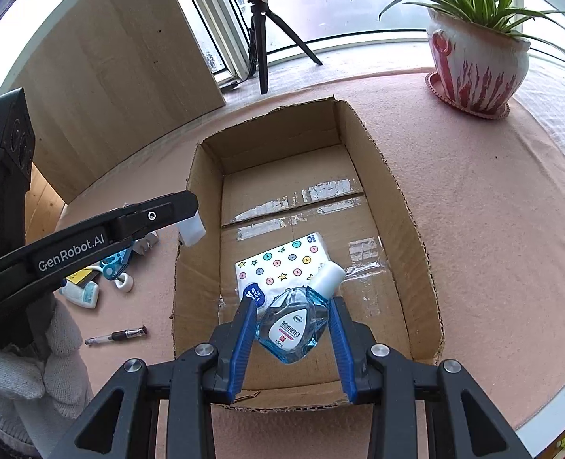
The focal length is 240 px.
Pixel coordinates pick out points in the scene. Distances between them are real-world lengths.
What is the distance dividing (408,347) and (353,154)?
0.19m

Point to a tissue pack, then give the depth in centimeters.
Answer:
(278, 271), 17.9 centimeters

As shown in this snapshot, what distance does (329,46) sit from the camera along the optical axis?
442mm

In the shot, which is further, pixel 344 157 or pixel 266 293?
pixel 344 157

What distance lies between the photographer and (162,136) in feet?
1.45

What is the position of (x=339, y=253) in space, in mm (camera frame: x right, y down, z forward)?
(49, 21, 206)

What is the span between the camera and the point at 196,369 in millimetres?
66

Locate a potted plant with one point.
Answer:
[476, 65]

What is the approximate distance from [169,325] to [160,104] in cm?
40.8

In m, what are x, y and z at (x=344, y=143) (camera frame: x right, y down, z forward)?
(0.071, -0.099, 0.263)

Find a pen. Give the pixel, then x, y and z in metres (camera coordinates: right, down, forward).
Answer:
[116,336], at (-0.205, 0.128, 0.227)

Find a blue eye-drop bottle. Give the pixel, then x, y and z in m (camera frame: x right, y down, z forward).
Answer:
[292,324], at (0.005, 0.045, 0.110)

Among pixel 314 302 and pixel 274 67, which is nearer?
pixel 314 302

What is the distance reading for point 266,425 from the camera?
0.15m

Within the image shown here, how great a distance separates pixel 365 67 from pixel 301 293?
1.491ft

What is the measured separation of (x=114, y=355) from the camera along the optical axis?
0.22 metres

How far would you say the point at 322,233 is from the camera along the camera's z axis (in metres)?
0.22

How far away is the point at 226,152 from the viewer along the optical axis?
10.71 inches

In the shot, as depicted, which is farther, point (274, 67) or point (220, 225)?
point (274, 67)

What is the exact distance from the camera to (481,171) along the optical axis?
0.20m

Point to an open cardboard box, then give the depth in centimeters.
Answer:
(409,220), 14.0 centimeters

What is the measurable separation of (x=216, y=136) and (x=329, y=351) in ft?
0.79
